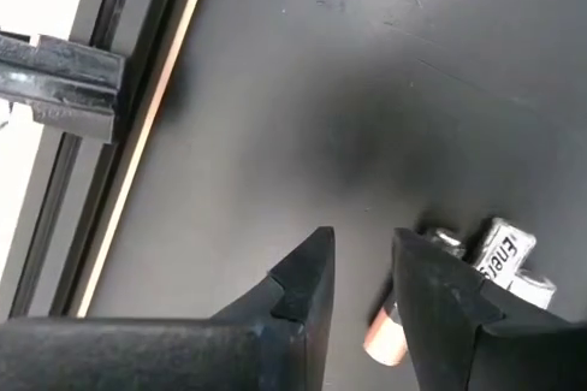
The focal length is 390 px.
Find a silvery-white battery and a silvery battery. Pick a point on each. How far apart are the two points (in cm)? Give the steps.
Silvery-white battery: pixel (533, 288), depth ≈ 10.8 cm
Silvery battery: pixel (509, 242), depth ≈ 10.8 cm
Difference across the image ≈ 1.4 cm
Depth difference = 10.8 − 10.8 = 0.0 cm
Total distance = √(difference across the image² + depth difference²) = √(1.4² + 0.0²) = 1.4 cm
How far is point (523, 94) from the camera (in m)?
0.11
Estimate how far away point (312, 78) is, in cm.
11.6
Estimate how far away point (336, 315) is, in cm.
12.9
